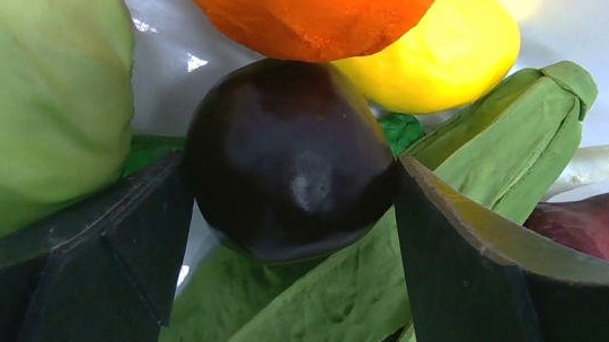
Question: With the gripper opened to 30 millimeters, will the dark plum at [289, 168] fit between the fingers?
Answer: No

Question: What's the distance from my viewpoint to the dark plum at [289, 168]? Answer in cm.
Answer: 12.4 centimeters, roughly.

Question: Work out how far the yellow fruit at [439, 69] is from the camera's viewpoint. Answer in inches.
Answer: 6.5 inches.

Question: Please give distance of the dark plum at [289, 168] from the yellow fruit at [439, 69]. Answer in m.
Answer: It comes to 0.071 meters.

